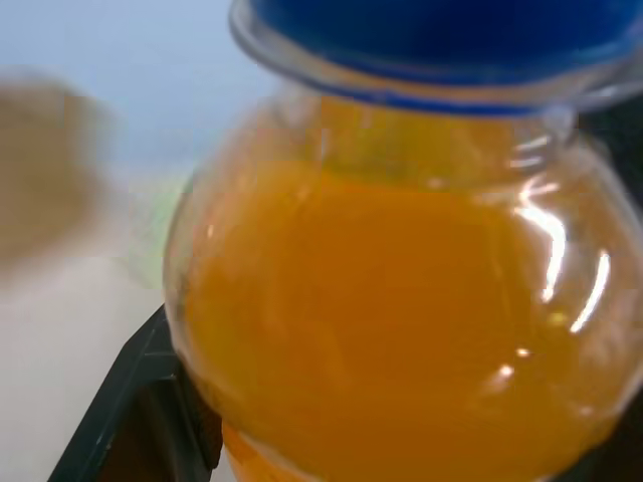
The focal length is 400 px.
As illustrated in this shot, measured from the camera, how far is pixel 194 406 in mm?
65

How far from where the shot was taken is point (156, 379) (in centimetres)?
6.1
